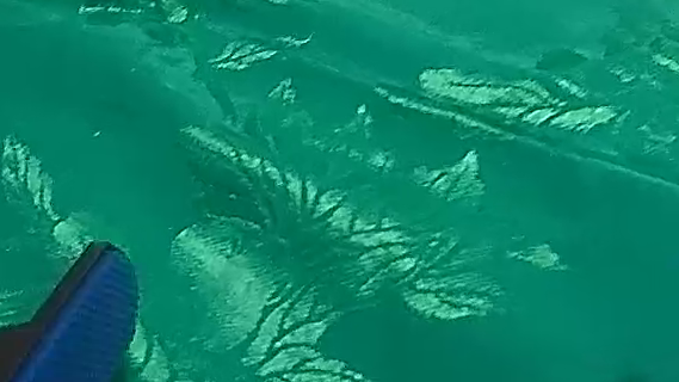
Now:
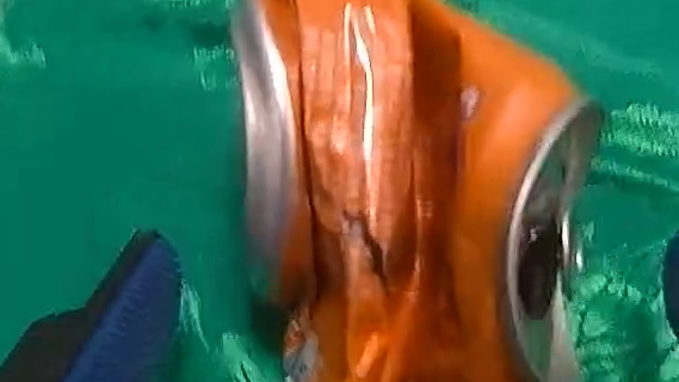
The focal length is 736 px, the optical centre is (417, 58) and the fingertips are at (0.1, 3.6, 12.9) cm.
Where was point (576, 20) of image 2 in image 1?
[404, 6]
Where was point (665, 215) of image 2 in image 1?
[459, 143]
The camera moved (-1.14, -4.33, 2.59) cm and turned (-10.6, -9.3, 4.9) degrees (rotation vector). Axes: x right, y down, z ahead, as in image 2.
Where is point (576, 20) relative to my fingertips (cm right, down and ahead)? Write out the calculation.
Match in image 1: (404, 6)
Lens distortion: small
With the camera's turn undone = (404, 6) rotated by (10.6, 9.3, -4.9) degrees = (515, -140)
Parallax in y = -140 − 20 = -160 px
Pixels from centre = -140 − 58 = -198 px
Depth = (focal length × move down − pixels from centre × move ahead) ÷ parallax = (736 × (-4.33) − (-198) × 2.59) ÷ (-160) = (-3186.88 − (-512.82)) ÷ (-160) = -2674.06 ÷ (-160) = 16.7 cm
Right of the camera = (x − centre x) × depth ÷ focal length = (576 − 417) × 16.7 ÷ 736 = 3.6 cm
Down from the camera = (y − centre y) × depth ÷ focal length = (20 − 58) × 16.7 ÷ 736 = -0.9 cm
Offset = (right, down, depth) − fingertips = (3.6, -0.9, 16.7) − (0.1, 3.6, 12.9) = (3.5, -4.5, 3.8) cm
Between the fingers? no
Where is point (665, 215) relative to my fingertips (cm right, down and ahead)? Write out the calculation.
Match in image 1: (459, 143)
Lens distortion: significant, but it mostly cancels in the depth
With the camera's turn undone = (459, 143) rotated by (10.6, 9.3, -4.9) degrees = (582, -3)
Parallax in y = -3 − 215 = -218 px
Pixels from centre = -3 − 58 = -61 px
Depth = (focal length × move down − pixels from centre × move ahead) ÷ parallax = (736 × (-4.33) − (-61) × 2.59) ÷ (-218) = (-3186.88 − (-157.99)) ÷ (-218) = -3028.89 ÷ (-218) = 13.9 cm
Right of the camera ≈ 5.0 cm
Down from the camera ≈ 3.1 cm
Offset = (right, down, depth) − fingertips = (5.0, 3.1, 13.9) − (0.1, 3.6, 12.9) = (4.9, -0.5, 1.0) cm
Between the fingers? maybe
